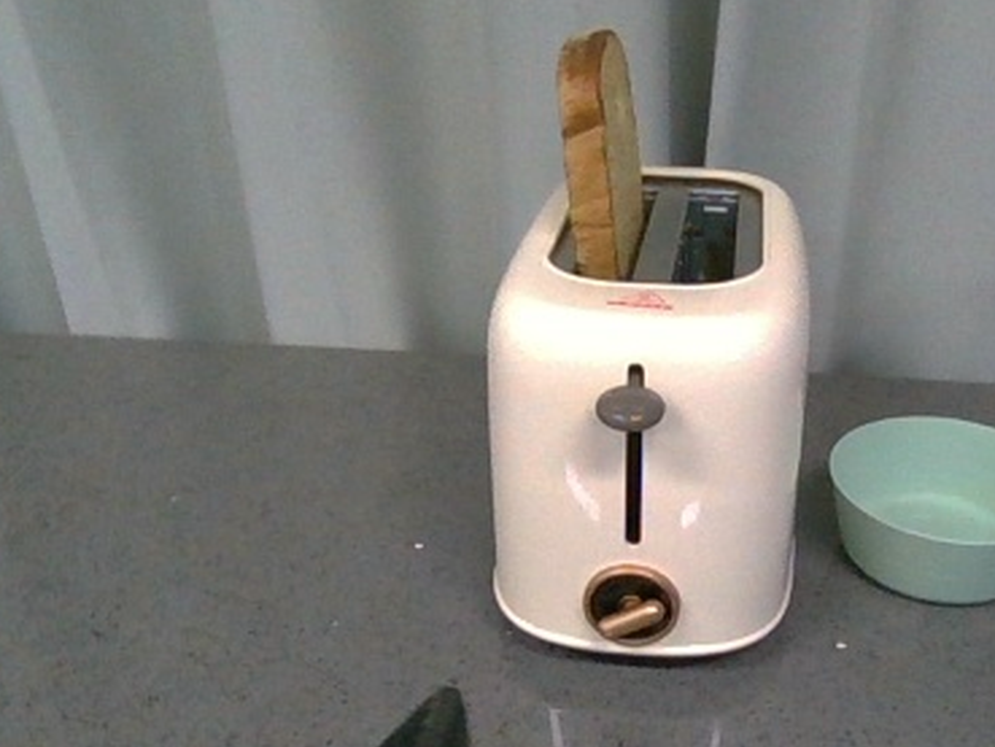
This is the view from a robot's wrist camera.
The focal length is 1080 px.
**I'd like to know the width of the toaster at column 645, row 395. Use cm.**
12.0 cm

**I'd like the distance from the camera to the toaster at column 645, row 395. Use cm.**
37.3 cm

